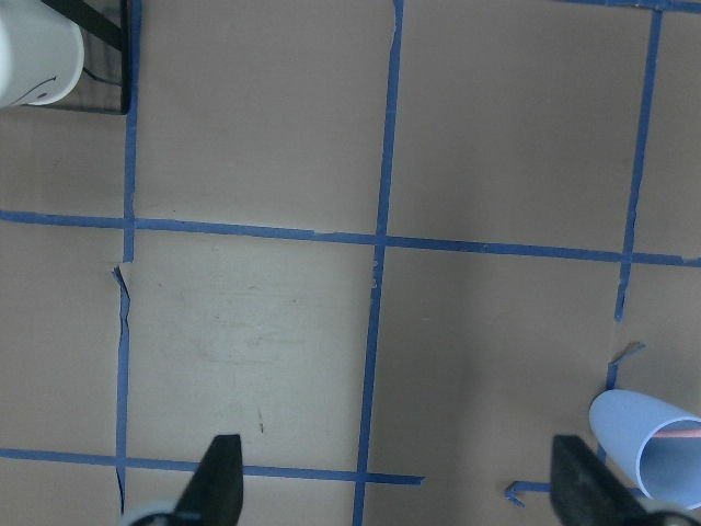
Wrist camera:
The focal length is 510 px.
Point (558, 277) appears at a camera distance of 495 mm.
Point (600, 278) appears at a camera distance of 495 mm.
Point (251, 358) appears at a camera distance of 498 mm.
